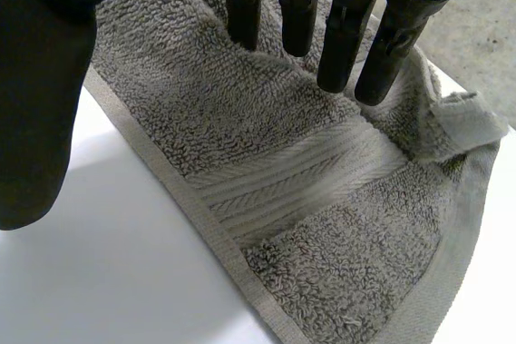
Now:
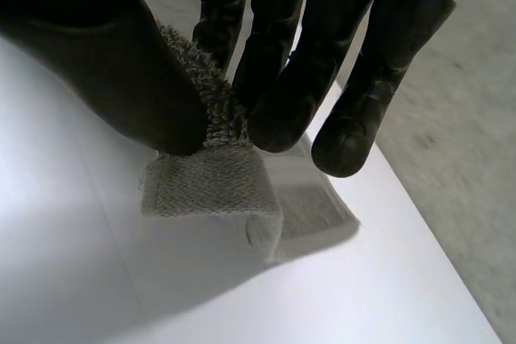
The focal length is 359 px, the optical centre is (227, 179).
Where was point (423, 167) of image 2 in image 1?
[492, 72]
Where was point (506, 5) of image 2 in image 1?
out of view
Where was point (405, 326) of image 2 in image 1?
out of view
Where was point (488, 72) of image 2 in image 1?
out of view
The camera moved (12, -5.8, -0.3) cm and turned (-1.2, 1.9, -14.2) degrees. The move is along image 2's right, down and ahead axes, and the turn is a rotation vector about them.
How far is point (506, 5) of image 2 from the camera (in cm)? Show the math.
In image 1: out of view, so can't triangulate
Depth by eye ≈ 49.9 cm
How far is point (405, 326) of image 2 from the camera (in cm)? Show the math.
In image 1: out of view, so can't triangulate
Depth by eye ≈ 38.7 cm
